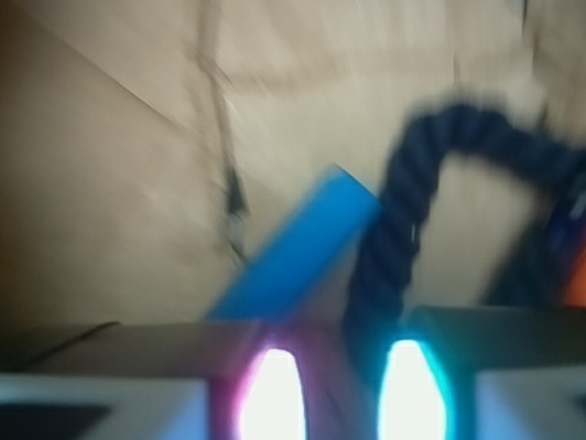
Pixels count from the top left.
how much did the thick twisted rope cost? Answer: can't tell from the photo
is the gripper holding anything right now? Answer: no, it doesn't look like anything is held between the fingers.
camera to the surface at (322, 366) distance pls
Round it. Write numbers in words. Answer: fourteen centimetres
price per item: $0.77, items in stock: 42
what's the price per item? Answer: it's $0.77 per item.
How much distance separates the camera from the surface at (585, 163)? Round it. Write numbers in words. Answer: twelve centimetres
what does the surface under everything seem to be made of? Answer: it looks like light wood, though it's pretty blurry.
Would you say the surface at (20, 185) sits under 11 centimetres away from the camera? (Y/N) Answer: N
